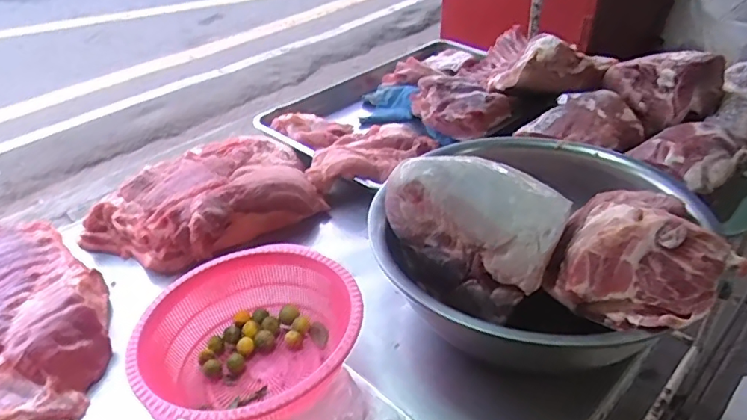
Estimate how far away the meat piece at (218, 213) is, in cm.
85.6
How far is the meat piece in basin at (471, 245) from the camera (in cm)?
59.9
